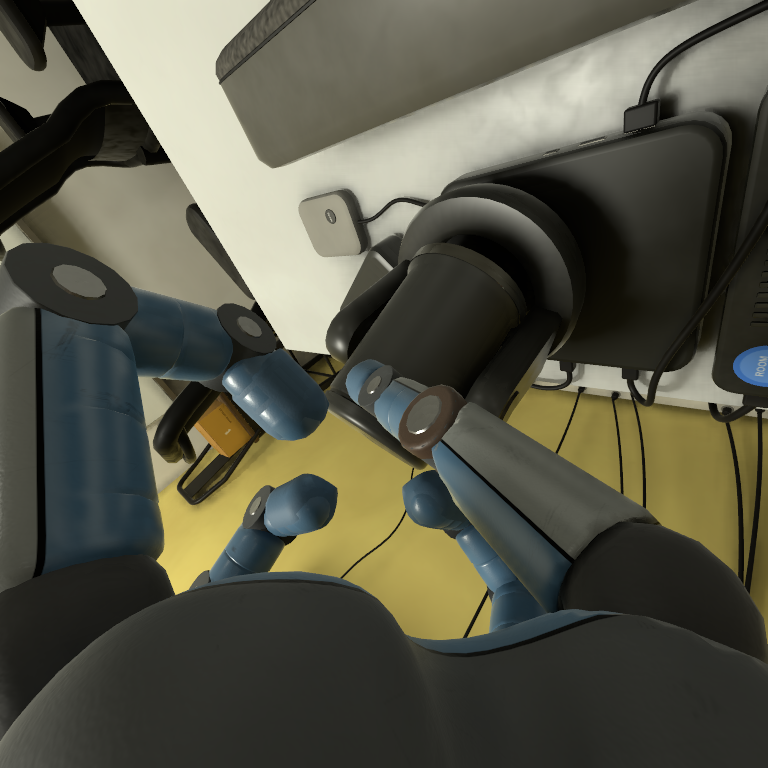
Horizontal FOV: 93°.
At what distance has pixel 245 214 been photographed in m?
0.539

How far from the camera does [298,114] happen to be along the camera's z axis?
0.808 ft

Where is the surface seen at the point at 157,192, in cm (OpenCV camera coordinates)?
(-94.5, -79.9, 150.6)

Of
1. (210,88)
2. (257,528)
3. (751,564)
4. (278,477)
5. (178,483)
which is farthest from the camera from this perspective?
(178,483)

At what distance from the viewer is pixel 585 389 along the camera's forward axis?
3.752 ft

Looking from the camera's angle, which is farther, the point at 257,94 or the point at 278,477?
the point at 278,477

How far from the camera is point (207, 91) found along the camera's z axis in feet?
1.400

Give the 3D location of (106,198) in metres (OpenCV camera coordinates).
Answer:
(-1.071, -0.716, 1.394)

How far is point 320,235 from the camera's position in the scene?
1.440 ft

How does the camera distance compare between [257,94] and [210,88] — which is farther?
[210,88]

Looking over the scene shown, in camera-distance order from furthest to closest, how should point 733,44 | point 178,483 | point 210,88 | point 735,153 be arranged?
point 178,483 → point 210,88 → point 735,153 → point 733,44

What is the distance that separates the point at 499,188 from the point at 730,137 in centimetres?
11.7

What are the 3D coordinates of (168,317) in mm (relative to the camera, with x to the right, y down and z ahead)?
(-51, -16, 85)

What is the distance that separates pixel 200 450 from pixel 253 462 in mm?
383

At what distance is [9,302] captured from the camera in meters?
0.064

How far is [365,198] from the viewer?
38.2 cm

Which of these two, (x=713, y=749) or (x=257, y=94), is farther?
(x=257, y=94)

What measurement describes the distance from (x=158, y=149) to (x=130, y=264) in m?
0.606

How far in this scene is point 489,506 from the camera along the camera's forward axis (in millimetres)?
70

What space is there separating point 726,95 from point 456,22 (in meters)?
0.152

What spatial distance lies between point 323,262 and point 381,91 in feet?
0.998

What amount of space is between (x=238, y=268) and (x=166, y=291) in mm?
1155

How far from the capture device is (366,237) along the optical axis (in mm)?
412
